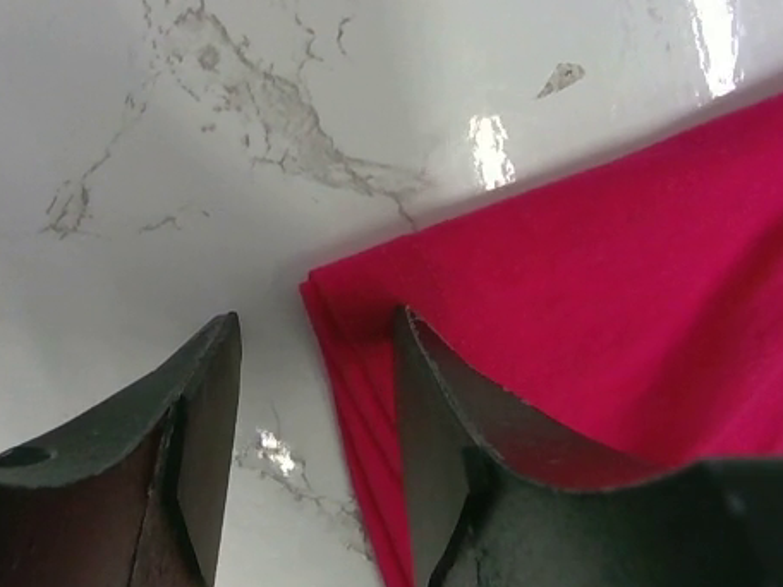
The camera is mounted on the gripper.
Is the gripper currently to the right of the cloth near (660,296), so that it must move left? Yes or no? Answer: No.
